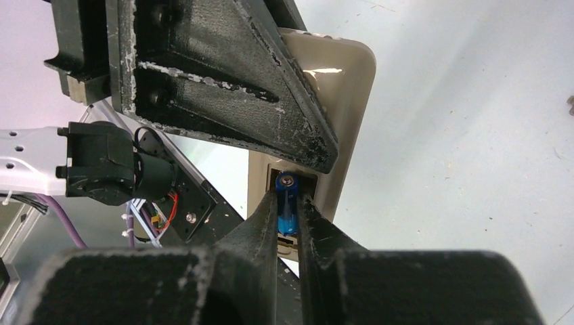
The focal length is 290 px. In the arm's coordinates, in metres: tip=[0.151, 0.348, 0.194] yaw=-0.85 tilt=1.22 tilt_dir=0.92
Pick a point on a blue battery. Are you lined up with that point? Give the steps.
Blue battery: at (285, 182)
Spot straight below the gripper: (372, 222)
Offset right in the picture ≈ 0.007 m (as if seen from straight overhead; perspective puts the point's pixel left of the landing spot)
Offset up in the picture ≈ 0.003 m
Picture right, in the arm's axes = (cos(yaw), sin(yaw)) = (cos(-0.85), sin(-0.85)) = (0.660, -0.751)
Picture up, in the arm's axes = (-sin(yaw), cos(yaw)) = (0.751, 0.660)
Move = offset right × picture right + offset up × picture up = 0.007 × (0.660, -0.751) + 0.003 × (0.751, 0.660) = (0.007, -0.003) m
Goal = tip + move = (0.151, 0.348) + (0.007, -0.003) = (0.158, 0.345) m
Length of the move = √(0.007² + (-0.003)²) = 0.008 m
Lined up (within 0.02 m)? 0.008 < 0.02, so yes
